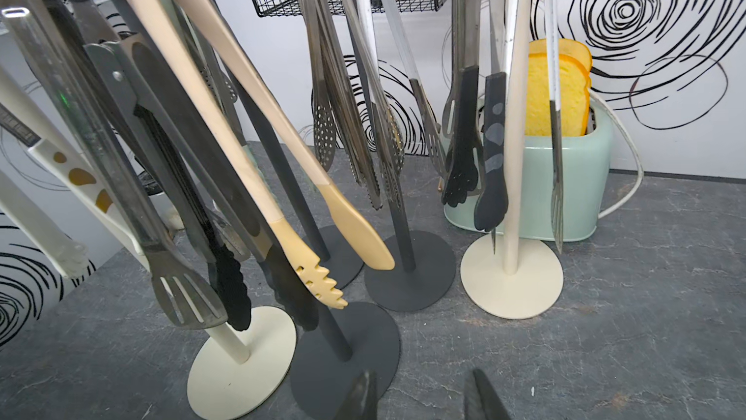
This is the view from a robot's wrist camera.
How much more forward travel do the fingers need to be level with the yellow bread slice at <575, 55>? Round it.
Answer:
The forward distance from the fingertips along the gripper's pointing direction to the yellow bread slice at <575, 55> is 37 centimeters.
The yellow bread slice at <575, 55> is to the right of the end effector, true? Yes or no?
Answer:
Yes.
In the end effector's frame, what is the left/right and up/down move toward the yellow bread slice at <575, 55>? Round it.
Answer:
To center the yellow bread slice at <575, 55> on the tool axis, the gripper moves 19 centimeters right and 5 centimeters up.
